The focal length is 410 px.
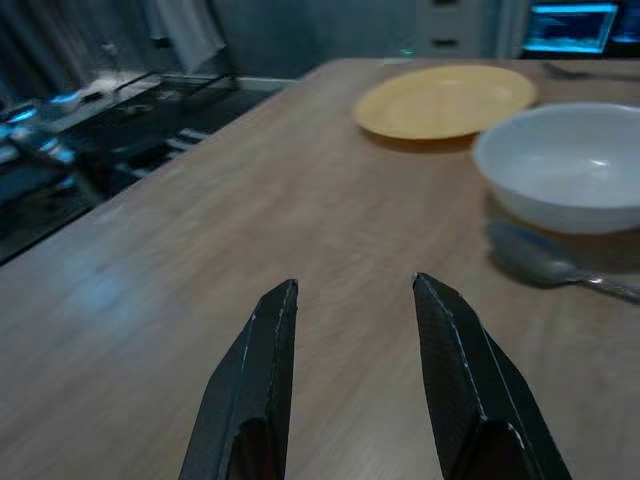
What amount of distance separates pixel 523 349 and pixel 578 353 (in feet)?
0.096

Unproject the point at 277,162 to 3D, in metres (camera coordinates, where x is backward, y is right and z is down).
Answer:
(-0.518, -0.060, -0.096)

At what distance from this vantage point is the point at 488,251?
317 millimetres

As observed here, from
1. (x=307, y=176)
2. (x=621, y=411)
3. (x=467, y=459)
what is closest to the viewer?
(x=467, y=459)

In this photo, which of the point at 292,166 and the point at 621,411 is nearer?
the point at 621,411

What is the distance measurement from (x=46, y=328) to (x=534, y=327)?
39.6 centimetres

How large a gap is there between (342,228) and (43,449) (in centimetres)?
27.6

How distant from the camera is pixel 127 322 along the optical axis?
347 millimetres

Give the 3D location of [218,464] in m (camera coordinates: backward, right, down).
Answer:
(-0.061, -0.016, 0.034)

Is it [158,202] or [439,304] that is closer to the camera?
[439,304]

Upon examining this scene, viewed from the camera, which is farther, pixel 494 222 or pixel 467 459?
pixel 494 222

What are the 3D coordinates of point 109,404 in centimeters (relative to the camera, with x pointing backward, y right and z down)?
(-28.7, -15.2, 11.7)

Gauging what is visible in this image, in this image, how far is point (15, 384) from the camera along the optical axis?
0.321 m

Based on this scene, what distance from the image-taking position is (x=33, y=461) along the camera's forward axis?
267 mm

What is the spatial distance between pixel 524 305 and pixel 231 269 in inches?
9.42

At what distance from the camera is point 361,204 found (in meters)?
0.407

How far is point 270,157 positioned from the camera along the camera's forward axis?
53.3cm

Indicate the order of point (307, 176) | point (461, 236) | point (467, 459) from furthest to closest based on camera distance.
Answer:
point (307, 176)
point (461, 236)
point (467, 459)

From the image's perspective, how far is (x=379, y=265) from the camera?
13.08 inches

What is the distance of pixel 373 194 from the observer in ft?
1.364

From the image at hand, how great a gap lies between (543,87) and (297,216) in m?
0.355

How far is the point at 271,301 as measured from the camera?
0.092 meters

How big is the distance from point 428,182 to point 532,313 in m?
0.181
